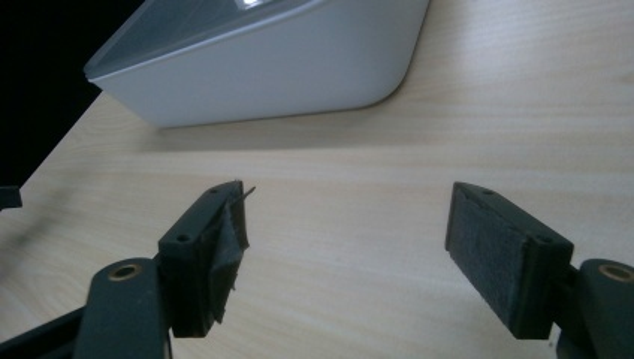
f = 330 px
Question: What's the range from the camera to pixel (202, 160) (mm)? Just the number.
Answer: 285

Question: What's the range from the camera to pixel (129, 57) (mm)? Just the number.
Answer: 263

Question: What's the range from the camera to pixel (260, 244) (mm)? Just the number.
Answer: 203

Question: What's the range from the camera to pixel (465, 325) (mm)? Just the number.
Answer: 130

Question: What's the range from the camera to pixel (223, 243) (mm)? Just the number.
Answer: 81

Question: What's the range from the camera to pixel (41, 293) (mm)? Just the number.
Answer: 291

